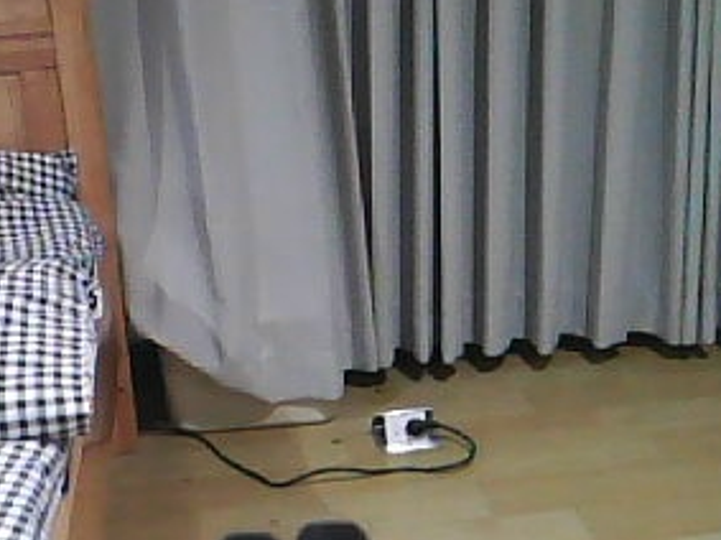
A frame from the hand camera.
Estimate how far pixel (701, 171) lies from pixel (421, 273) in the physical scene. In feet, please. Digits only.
2.0
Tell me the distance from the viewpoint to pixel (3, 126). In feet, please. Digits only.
7.1
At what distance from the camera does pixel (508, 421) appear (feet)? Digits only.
8.1
